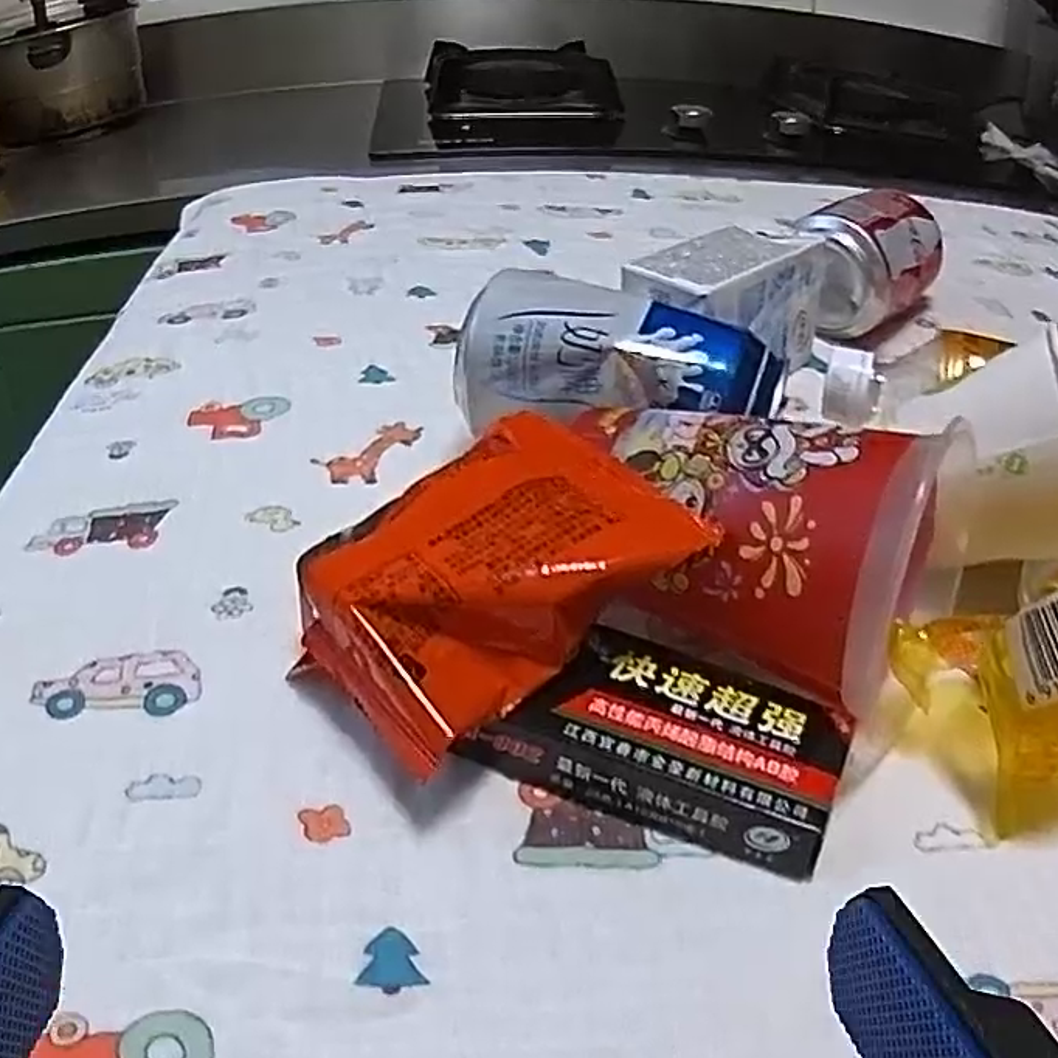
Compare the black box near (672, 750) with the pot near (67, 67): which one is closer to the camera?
The black box

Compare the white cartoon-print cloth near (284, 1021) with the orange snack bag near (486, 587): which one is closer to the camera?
The white cartoon-print cloth

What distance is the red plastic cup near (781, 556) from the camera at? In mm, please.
227 millimeters

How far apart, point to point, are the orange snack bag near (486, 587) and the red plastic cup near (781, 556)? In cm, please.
7.4 centimeters

